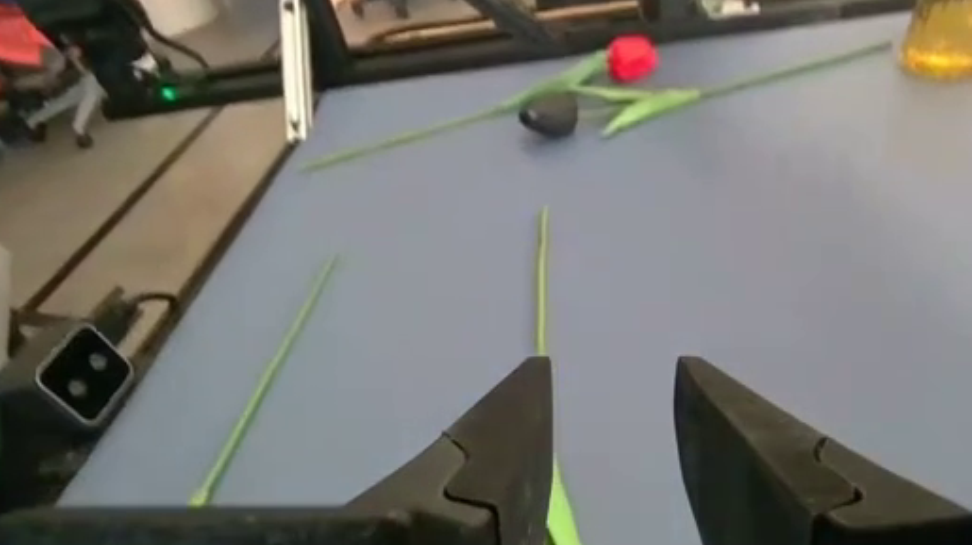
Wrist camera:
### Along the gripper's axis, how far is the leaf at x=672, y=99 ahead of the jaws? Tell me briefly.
About 438 millimeters, forward only.

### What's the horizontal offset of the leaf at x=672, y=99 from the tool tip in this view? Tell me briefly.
From here, 85 millimeters to the right.

